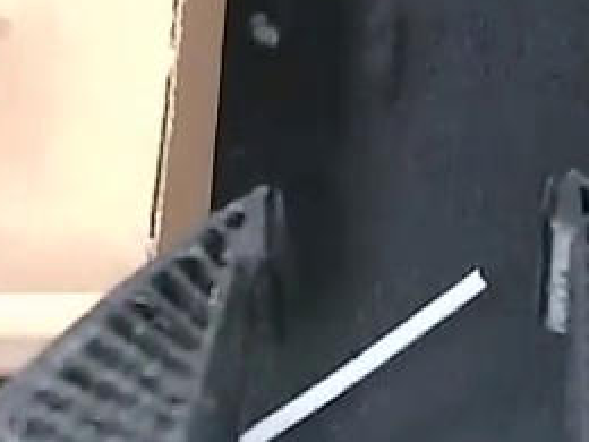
Pixel 454,409 sits 20.0 centimeters from the camera.
The distance between the lens and pixel 374,375 is 20.3 centimeters.
Taking depth into account, pixel 399,44 and pixel 454,409 are 7.7 centimeters apart.
The z-distance from the camera to pixel 23,94 is 22.7 centimeters.
The distance between the lens and pixel 399,44 is 22.0 centimeters.
The direct distance between pixel 374,375 and pixel 23,94 works out to 9.7 centimeters.
